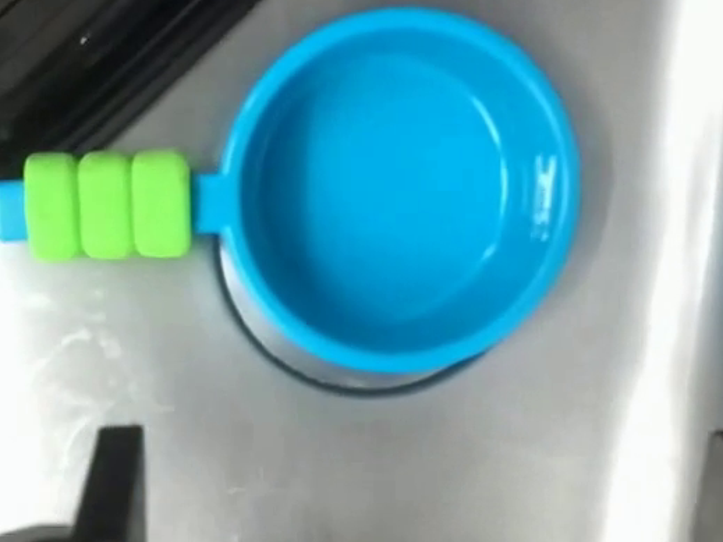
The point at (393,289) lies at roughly 38 cm from the camera.
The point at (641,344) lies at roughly 39 cm from the camera.
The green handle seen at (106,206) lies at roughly 32 cm from the camera.
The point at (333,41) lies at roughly 32 cm from the camera.
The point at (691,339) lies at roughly 39 cm from the camera.
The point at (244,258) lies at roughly 33 cm from the camera.
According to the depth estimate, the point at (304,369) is 37 cm from the camera.
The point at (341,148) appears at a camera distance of 36 cm.
